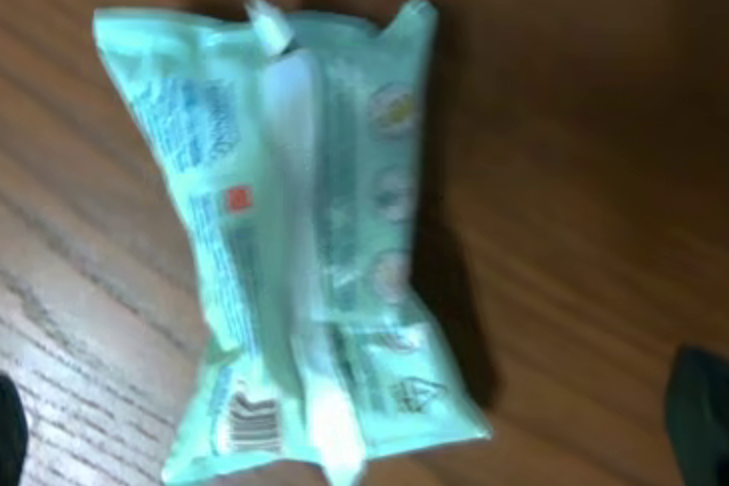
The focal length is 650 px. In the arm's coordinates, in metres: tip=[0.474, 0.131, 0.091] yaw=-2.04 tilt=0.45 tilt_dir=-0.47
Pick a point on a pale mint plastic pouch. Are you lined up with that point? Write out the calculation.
Pale mint plastic pouch: pixel (274, 101)
Where the gripper would land: (328, 328)
Offset right in the image ≈ -0.012 m
Offset up in the image ≈ 0.053 m
Image right, in the arm's axes = (cos(yaw), sin(yaw)) = (cos(-2.04), sin(-2.04)) = (-0.452, -0.892)
Image up, in the arm's axes = (-sin(yaw), cos(yaw)) = (0.892, -0.452)
Move = offset right × image right + offset up × image up = -0.012 × (-0.452, -0.892) + 0.053 × (0.892, -0.452) = (0.053, -0.013) m
Target = tip + move = (0.474, 0.131) + (0.053, -0.013) = (0.527, 0.118) m
Distance to move = √(0.053² + (-0.013)²) = 0.055 m
Lined up (within 0.02 m)? 0.055 ≥ 0.02, so no
